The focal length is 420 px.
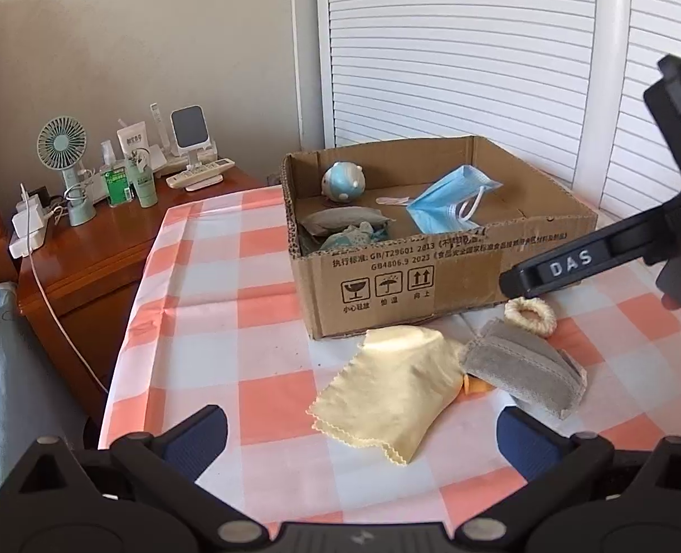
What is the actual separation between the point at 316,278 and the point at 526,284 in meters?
0.139

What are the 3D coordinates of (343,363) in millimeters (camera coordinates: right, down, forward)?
(2, 63, 295)

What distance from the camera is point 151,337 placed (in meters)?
0.324

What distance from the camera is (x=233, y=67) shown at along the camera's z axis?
3.001 ft

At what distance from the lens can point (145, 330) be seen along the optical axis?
13.13 inches

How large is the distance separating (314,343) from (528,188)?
276mm

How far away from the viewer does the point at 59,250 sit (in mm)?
602

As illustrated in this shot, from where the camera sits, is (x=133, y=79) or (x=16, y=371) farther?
(x=133, y=79)

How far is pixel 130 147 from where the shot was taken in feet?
2.056

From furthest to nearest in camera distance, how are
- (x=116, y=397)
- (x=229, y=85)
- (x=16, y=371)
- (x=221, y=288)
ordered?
(x=229, y=85)
(x=16, y=371)
(x=221, y=288)
(x=116, y=397)

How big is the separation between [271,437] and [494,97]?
645mm

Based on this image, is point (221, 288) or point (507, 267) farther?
point (221, 288)

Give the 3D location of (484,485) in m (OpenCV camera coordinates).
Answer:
(0.080, 0.117, 0.203)

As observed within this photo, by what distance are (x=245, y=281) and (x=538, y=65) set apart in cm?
54.1

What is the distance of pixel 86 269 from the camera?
54.1 cm

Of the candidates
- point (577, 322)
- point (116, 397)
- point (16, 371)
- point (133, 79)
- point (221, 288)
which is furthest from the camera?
point (133, 79)

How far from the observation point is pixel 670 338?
0.276 metres

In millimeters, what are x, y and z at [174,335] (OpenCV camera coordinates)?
(-138, 47, 324)

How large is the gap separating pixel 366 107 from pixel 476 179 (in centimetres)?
67.0

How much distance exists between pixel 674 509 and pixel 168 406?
0.289 metres

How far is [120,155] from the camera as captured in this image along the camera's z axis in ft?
2.776

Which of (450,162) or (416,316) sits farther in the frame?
(450,162)

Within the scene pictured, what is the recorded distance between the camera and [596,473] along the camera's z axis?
0.065 meters
